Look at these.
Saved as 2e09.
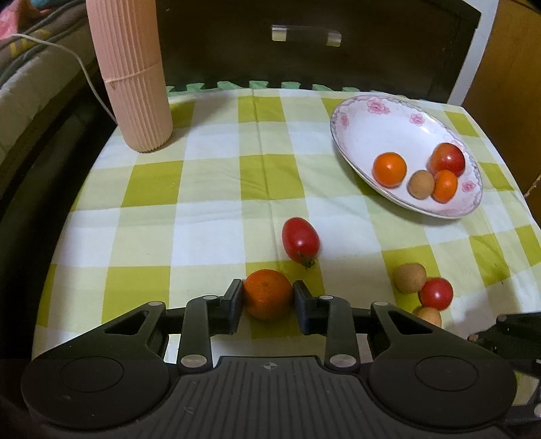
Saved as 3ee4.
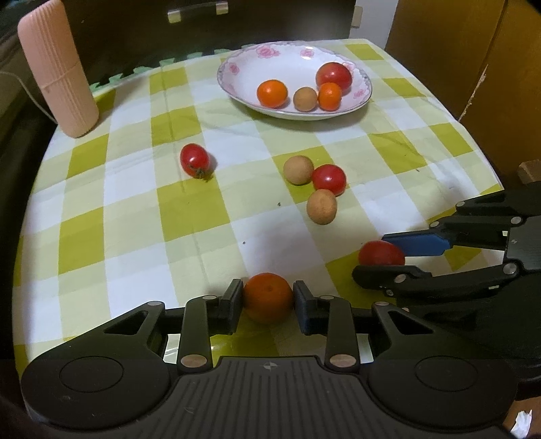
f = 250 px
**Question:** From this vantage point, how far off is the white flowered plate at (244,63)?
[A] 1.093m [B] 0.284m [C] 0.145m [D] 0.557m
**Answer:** B

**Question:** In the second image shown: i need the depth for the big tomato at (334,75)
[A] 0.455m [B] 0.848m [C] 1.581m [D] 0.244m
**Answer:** D

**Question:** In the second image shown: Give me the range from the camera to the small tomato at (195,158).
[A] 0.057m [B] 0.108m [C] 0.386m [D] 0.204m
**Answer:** D

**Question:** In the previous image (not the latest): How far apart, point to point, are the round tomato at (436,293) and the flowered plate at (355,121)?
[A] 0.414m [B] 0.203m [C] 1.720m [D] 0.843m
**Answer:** B

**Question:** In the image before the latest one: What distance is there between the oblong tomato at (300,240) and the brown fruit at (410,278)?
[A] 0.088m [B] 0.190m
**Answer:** A

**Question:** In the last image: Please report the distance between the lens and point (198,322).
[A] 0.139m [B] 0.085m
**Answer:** B

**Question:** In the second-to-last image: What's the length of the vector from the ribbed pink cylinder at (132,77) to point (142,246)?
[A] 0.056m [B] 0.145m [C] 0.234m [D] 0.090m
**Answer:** B

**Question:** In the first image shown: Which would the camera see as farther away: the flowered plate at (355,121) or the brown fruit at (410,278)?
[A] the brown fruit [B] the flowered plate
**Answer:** B

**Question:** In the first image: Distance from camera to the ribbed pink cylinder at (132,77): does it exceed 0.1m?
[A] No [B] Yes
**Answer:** B

